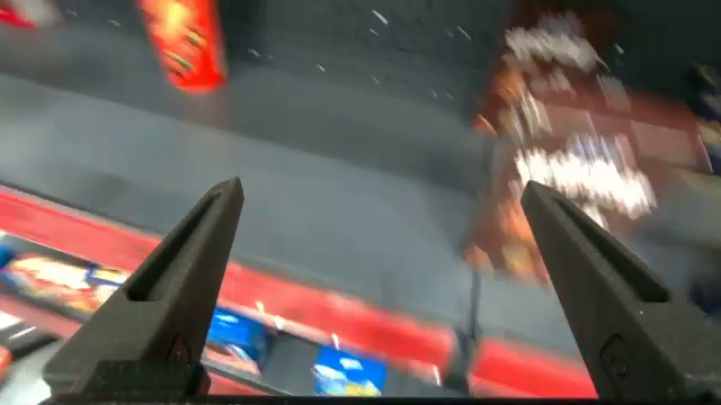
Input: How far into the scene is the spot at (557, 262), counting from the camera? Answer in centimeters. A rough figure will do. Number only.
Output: 10
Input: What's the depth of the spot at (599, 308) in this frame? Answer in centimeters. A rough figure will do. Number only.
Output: 8
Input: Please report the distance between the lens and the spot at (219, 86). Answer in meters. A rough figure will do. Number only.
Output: 0.44
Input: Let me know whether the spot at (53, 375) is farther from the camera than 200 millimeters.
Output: No
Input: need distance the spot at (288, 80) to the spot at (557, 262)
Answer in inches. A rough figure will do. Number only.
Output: 16
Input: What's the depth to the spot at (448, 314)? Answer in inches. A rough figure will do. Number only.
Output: 11
